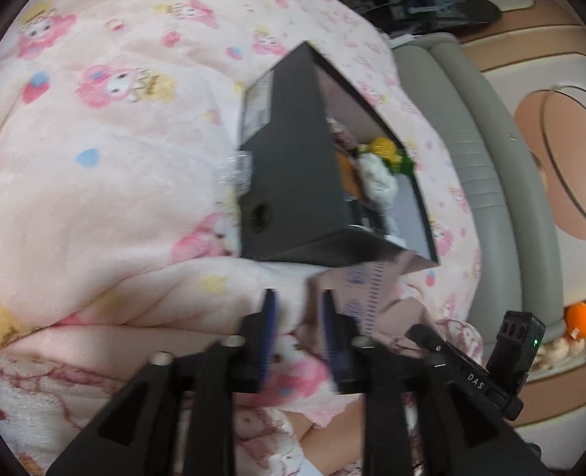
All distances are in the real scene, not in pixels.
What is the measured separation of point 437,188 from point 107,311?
65.2 cm

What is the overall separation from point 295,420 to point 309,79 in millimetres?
333

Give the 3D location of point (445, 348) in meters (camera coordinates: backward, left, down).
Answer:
(-0.194, -0.161, 0.118)

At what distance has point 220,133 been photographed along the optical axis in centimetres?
20.6

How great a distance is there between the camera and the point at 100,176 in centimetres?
10.4

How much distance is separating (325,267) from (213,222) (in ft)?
0.357

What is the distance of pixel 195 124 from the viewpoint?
0.182 metres

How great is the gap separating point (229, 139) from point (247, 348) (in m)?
0.202

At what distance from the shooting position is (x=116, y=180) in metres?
0.112

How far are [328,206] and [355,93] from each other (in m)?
0.242

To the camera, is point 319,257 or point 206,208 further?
point 319,257

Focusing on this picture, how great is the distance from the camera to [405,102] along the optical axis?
59.7 centimetres

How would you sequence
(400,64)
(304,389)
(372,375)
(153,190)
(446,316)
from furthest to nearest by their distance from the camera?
(400,64)
(446,316)
(304,389)
(153,190)
(372,375)

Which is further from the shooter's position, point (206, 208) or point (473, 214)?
point (473, 214)

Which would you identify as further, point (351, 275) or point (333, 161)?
point (351, 275)

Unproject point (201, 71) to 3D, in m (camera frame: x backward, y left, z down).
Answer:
(-0.207, 0.104, -0.188)

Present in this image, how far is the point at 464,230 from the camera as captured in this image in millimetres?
495

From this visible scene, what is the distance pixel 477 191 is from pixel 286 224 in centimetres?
83.7

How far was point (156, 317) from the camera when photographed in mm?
121

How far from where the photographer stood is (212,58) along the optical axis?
0.715 ft

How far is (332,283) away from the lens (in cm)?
20.3

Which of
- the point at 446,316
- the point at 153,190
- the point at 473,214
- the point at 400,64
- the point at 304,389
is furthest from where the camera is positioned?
the point at 400,64

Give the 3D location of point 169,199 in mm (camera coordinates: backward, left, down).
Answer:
(-140, 81, -25)
